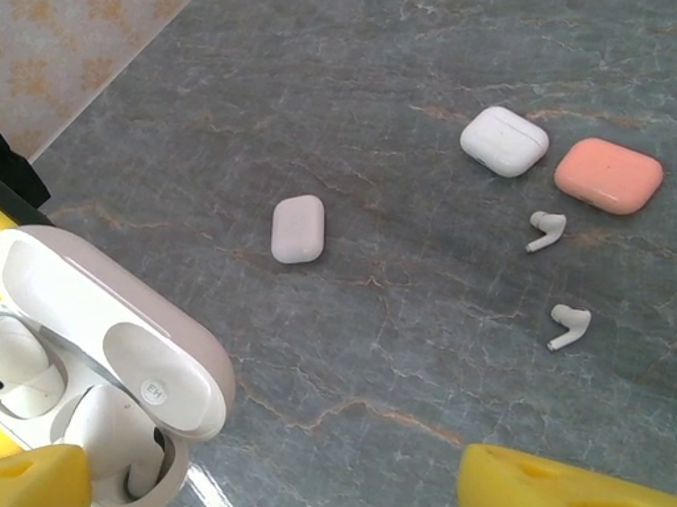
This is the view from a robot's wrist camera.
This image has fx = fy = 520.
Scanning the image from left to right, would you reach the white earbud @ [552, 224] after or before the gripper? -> after
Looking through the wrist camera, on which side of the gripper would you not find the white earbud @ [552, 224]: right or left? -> left
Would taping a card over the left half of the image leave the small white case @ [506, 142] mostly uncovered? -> yes
